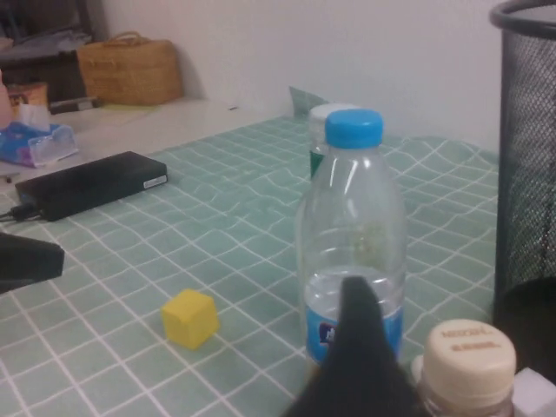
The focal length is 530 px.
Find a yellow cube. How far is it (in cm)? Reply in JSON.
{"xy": [189, 319], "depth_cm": 41.7}
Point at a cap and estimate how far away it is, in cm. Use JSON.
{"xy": [350, 129], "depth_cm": 27.1}
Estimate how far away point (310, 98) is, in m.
1.03
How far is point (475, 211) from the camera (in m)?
0.64
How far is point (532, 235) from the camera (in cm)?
39.1
